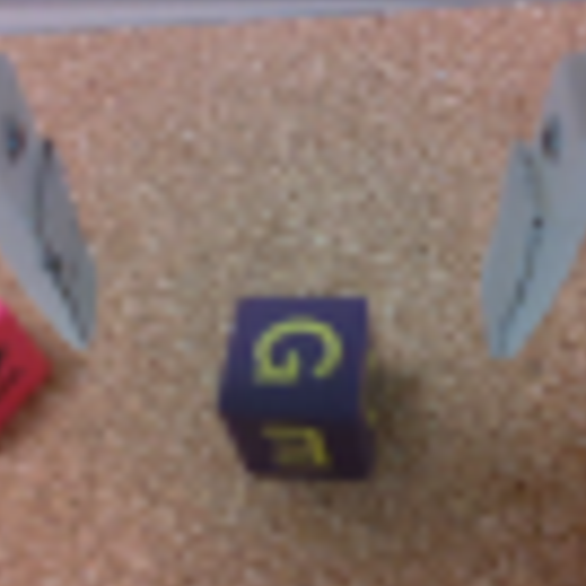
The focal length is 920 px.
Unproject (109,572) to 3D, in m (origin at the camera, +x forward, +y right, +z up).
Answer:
(0.235, -0.046, -0.071)

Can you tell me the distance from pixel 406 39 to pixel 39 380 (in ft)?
0.584

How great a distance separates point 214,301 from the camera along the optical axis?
0.281 metres

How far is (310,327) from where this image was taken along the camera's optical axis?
228mm

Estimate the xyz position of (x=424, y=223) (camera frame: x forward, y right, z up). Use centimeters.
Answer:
(28.6, 4.1, 2.2)

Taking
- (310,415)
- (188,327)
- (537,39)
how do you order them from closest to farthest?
(310,415)
(188,327)
(537,39)

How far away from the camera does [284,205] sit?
0.300 metres

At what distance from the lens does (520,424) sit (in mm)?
240

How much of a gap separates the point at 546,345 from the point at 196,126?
14.8 centimetres

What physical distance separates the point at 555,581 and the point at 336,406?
66mm

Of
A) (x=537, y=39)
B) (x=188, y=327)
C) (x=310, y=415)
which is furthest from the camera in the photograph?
(x=537, y=39)

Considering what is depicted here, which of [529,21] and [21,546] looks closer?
[21,546]

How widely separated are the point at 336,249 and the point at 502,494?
9.4cm

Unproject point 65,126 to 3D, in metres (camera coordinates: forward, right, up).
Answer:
(0.338, -0.082, 0.060)

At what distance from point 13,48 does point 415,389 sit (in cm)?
22.1

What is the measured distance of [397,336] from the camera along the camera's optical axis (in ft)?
0.861

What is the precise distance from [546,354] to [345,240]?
2.84 inches

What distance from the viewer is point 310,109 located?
32.5cm

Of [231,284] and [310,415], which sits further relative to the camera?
[231,284]

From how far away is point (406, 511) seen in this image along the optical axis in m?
0.231

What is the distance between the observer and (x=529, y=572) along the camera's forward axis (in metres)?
0.217

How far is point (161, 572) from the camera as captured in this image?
0.232 meters

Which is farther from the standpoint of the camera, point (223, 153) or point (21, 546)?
point (223, 153)
